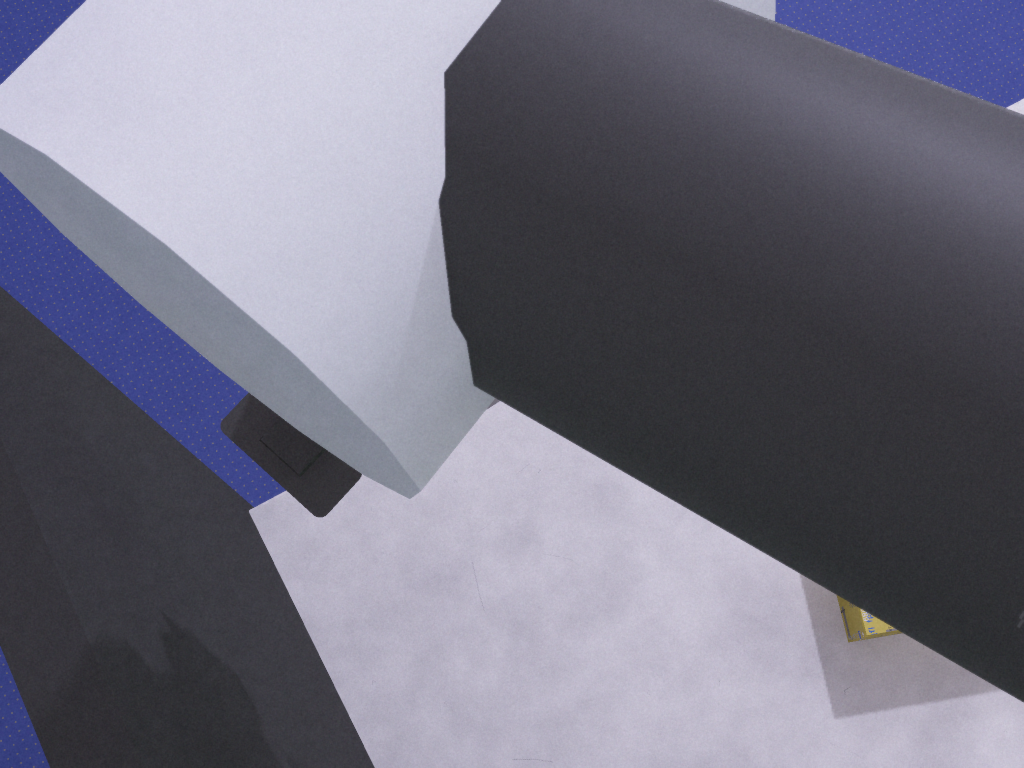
1. does point (265, 371) sit closer to the lens than point (719, 25) does
Return a boolean.
False
2. is point (777, 184) nearer to camera compared to point (846, 629)
Return a boolean.
True
3. Tell me which of point (198, 165) and point (5, 489) sits nearer to the lens.
Point (198, 165)
4. Please report the distance between the lens and point (525, 32).
Roughly 17 cm
5. Distance between point (265, 371) and point (5, 489) please
Roughly 14 cm
